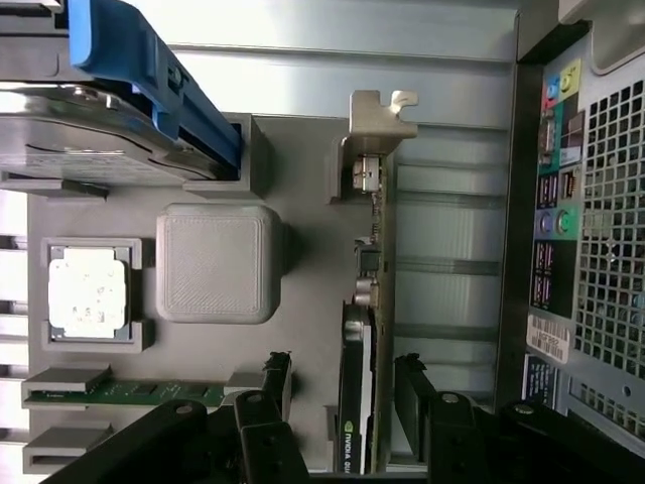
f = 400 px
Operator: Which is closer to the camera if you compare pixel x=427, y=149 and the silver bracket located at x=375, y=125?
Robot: silver bracket located at x=375, y=125
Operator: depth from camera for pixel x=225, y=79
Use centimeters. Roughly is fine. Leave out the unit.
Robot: 24
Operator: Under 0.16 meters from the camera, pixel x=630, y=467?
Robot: Yep
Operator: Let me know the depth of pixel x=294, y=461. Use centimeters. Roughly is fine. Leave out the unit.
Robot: 8
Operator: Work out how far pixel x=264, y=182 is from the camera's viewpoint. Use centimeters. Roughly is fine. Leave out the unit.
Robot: 22
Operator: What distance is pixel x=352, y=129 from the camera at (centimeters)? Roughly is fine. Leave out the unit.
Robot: 11
